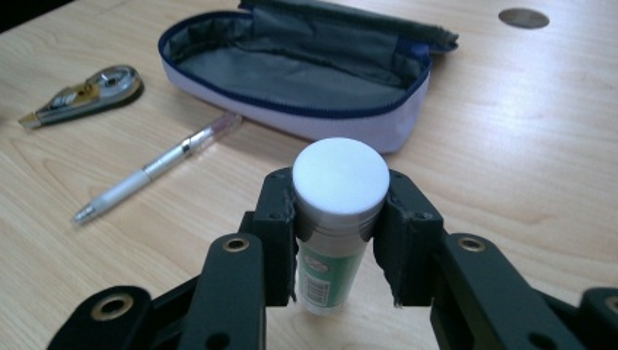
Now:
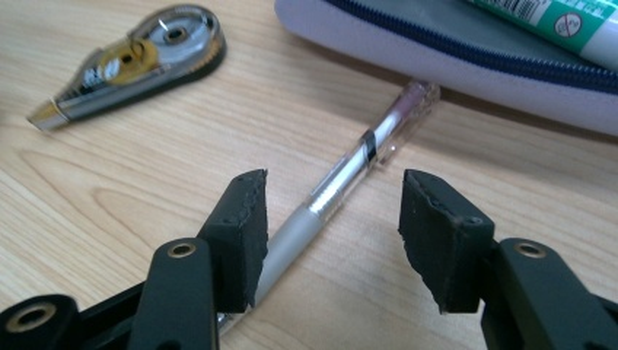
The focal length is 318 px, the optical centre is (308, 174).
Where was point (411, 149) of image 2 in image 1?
[216, 148]
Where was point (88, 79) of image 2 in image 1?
[56, 102]
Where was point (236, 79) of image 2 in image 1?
[142, 108]
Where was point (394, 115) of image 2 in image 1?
[208, 130]
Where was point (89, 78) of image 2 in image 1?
[57, 101]
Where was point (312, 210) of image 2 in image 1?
[146, 171]
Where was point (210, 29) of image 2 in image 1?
[131, 80]
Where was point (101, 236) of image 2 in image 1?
[41, 181]
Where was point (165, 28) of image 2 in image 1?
[105, 78]
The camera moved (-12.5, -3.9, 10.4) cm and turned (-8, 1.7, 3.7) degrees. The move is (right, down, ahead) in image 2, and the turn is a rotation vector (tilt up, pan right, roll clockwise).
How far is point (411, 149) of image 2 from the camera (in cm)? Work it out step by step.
In image 1: (216, 148)
Lens distortion: small
Without the rotation = (216, 148) rotated by (8, -1.7, -3.7) degrees = (201, 109)
Disparity in x = 201 − 411 = -210 px
Pixels from centre = 201 − 308 = -107 px
Depth = (focal length × move right − pixels from centre × move ahead) ÷ disparity = (318 × (-12.5) − (-107) × 10.4) ÷ (-210) = (-3975 − (-1112.8)) ÷ (-210) = -2862.2 ÷ (-210) = 13.6 cm
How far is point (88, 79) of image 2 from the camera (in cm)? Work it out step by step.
In image 1: (56, 102)
Lens distortion: small
Without the rotation = (56, 102) rotated by (8, -1.7, -3.7) degrees = (24, 69)
Disparity in x = 24 − 88 = -64 px
Pixels from centre = 24 − 308 = -284 px
Depth = (focal length × move right − pixels from centre × move ahead) ÷ disparity = (318 × (-12.5) − (-284) × 10.4) ÷ (-64) = (-3975 − (-2953.6)) ÷ (-64) = -1021.4 ÷ (-64) = 16.0 cm
